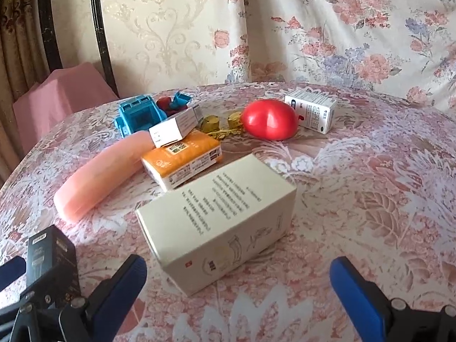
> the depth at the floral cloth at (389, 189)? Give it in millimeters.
The camera is separated from the floral cloth at (389, 189) by 191 mm.
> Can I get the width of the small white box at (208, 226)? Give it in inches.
The width across the small white box at (208, 226) works out to 2.6 in.
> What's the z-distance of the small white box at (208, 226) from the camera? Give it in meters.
The range from the camera to the small white box at (208, 226) is 0.120 m.
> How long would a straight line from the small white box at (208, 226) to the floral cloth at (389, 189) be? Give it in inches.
The vector from the small white box at (208, 226) to the floral cloth at (389, 189) has a length of 7.5 in.
